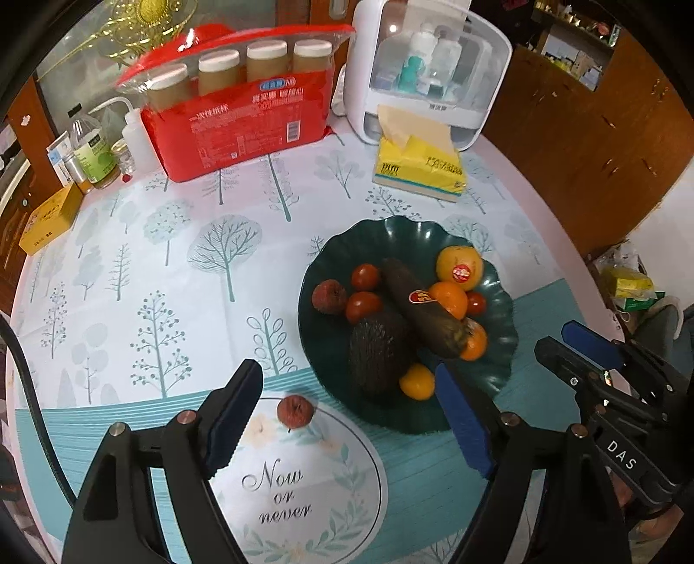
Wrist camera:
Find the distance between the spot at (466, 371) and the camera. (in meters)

Maybe 0.246 meters.

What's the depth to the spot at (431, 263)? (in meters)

I'd estimate 0.303 meters.

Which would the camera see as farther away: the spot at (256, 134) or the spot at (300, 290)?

The spot at (256, 134) is further away.

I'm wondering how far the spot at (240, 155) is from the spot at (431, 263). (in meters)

Just about 0.323 meters.

